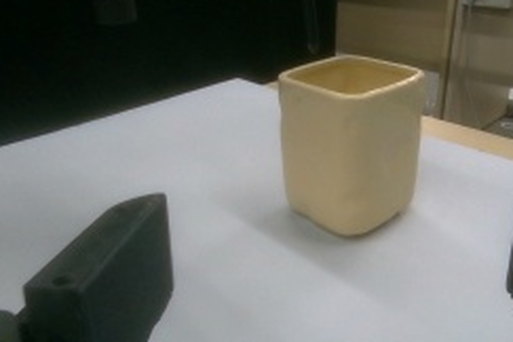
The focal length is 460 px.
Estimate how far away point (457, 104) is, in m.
1.747
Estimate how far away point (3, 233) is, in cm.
36.0
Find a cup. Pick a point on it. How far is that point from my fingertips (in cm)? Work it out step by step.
Where the fingertips would meet: at (333, 214), depth ~ 11.2 cm
Cup: at (351, 98), depth ~ 27.9 cm
Forward = object depth - fingertip depth = 27.9 - 11.2 = 16.7 cm
Right of the fingertips ~ 2.4 cm
Down from the fingertips ~ -6.1 cm
Total distance = sqrt(forward**2 + right**2 + down**2) = sqrt(16.7**2 + 2.4**2 + (-6.1)**2) = 17.9 cm
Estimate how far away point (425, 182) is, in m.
0.409
